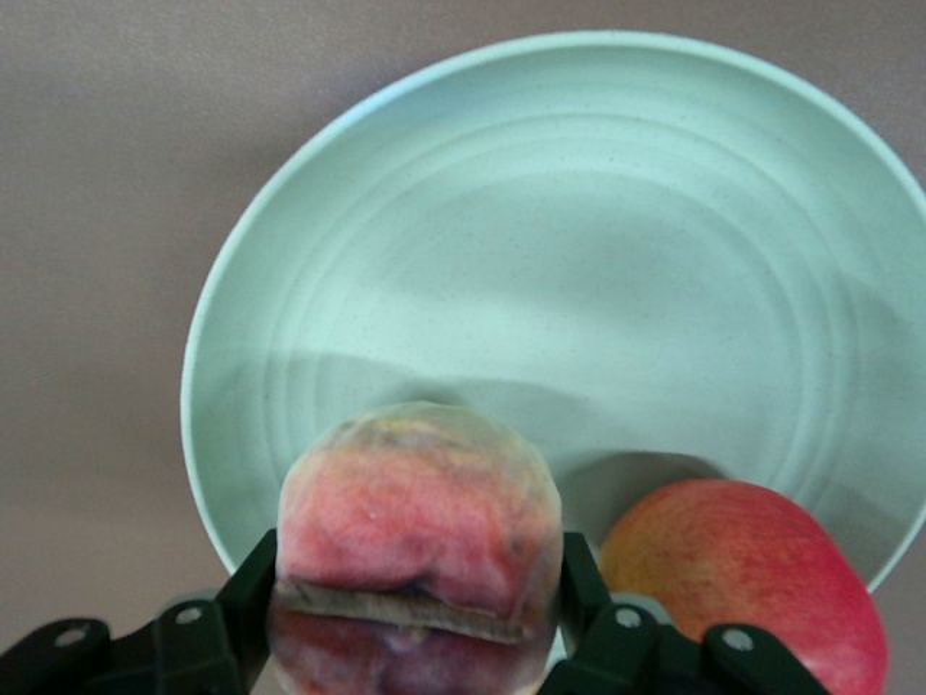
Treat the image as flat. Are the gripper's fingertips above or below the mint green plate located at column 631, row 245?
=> Below.
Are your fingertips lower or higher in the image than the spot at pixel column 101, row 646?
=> Higher.
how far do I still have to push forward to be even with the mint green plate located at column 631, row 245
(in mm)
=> Approx. 14 millimeters.
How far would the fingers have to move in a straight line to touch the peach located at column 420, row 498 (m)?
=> Approx. 0.050 meters.
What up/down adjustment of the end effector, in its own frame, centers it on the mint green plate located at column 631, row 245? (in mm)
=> 90 millimeters up.
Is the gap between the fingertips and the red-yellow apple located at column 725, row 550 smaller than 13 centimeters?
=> Yes.
